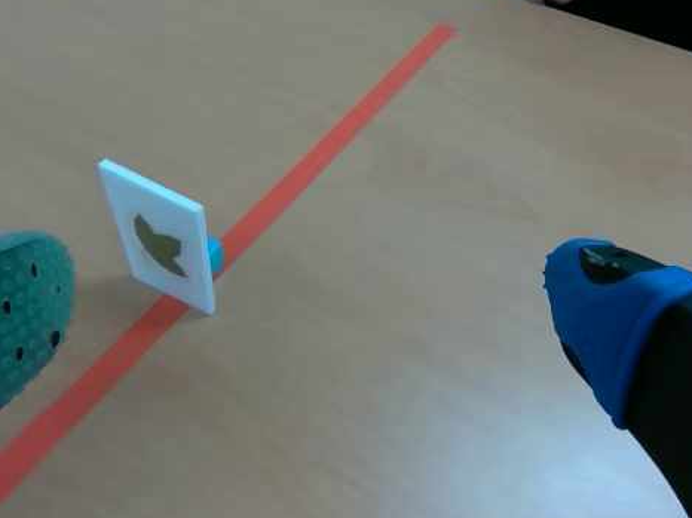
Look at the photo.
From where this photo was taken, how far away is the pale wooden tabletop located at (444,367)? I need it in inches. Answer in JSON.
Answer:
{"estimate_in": 13.3}
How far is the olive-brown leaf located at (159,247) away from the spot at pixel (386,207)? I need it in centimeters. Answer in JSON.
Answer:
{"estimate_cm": 16.1}
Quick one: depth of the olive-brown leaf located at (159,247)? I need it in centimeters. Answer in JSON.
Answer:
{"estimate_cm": 32.6}
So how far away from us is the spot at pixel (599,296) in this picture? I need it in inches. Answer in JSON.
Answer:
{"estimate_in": 4.0}
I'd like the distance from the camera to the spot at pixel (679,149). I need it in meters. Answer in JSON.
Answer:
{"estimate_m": 0.456}
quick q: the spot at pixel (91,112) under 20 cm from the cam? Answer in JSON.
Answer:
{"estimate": false}
